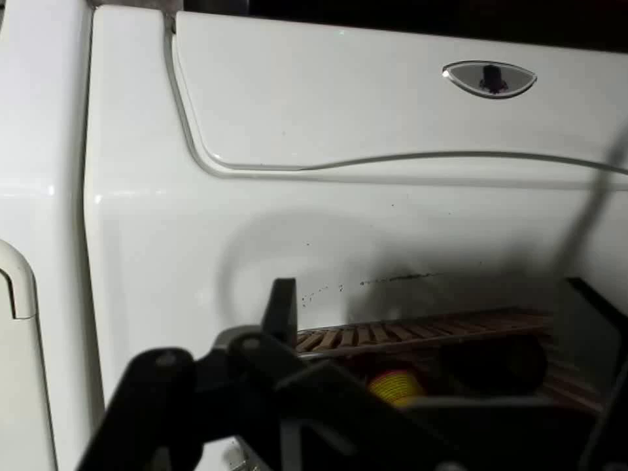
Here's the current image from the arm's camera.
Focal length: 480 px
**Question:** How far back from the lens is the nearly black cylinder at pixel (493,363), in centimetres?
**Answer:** 43.6 cm from the camera.

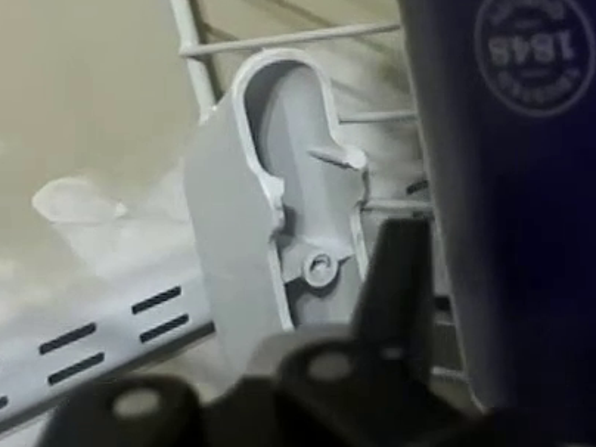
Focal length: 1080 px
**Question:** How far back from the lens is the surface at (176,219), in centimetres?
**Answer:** 39.6 cm from the camera.

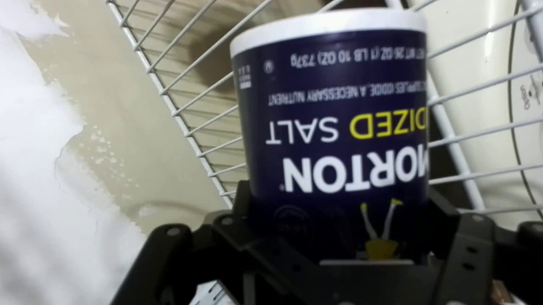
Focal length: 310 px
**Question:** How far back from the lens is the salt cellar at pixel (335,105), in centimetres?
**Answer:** 10.5 cm from the camera.

